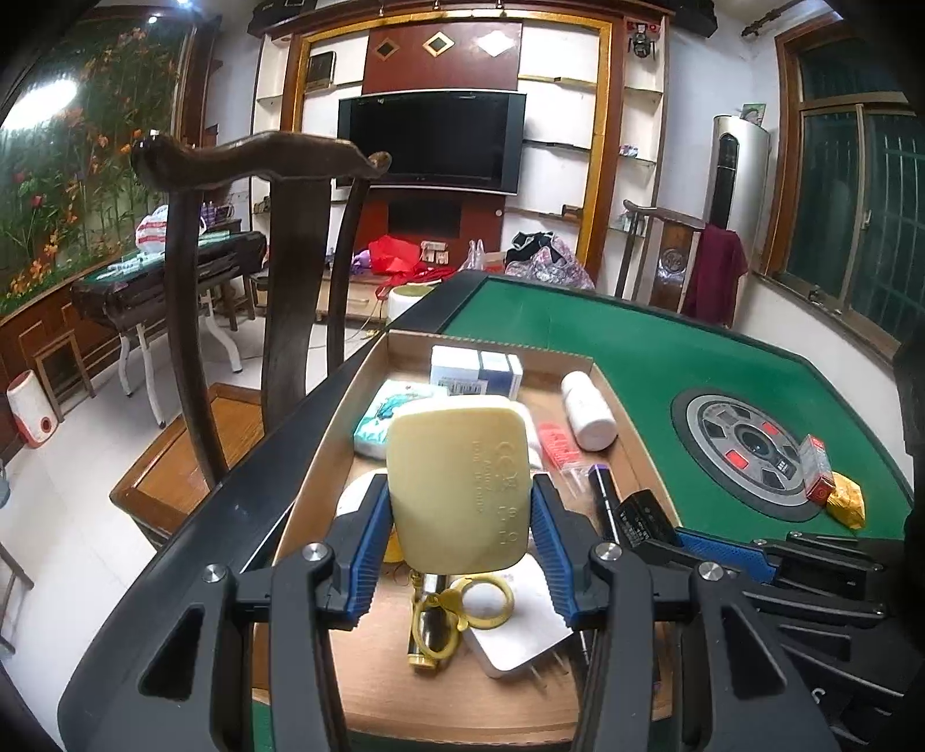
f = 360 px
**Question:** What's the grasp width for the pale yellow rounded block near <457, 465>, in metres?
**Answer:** Approximately 0.044 metres

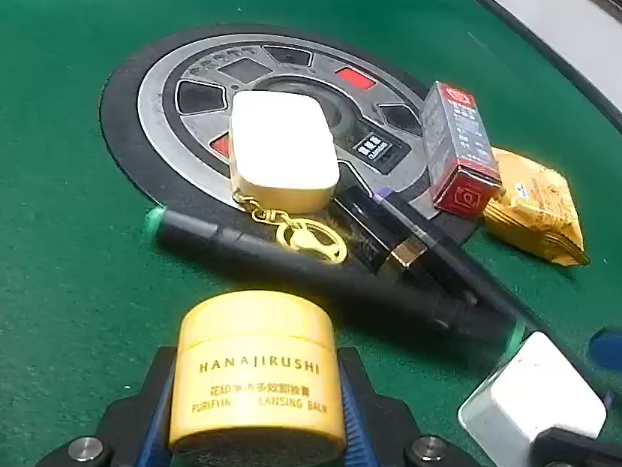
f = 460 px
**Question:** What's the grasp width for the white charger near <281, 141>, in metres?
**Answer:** Approximately 0.046 metres

